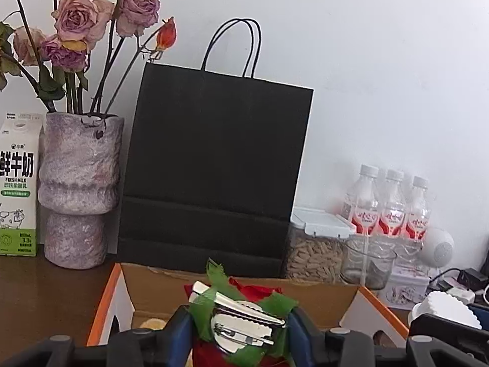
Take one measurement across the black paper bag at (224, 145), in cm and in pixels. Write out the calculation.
Physical span ≈ 24.8 cm
Endpoints: (132, 131), (300, 158)
Apparent span = √((300 − 132)² + (158 − 131)²) = 170 px
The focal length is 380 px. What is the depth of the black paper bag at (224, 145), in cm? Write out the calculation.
Distance from the camera = focal length × physical span ÷ apparent span = 380 × 24.8 ÷ 170 = 55.4 cm
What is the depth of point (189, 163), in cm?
53.7
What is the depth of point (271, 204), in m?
0.559
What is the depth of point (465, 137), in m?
0.693
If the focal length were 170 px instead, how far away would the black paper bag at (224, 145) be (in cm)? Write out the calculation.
Distance from the camera = focal length × physical span ÷ apparent span = 170 × 24.8 ÷ 170 = 24.8 cm
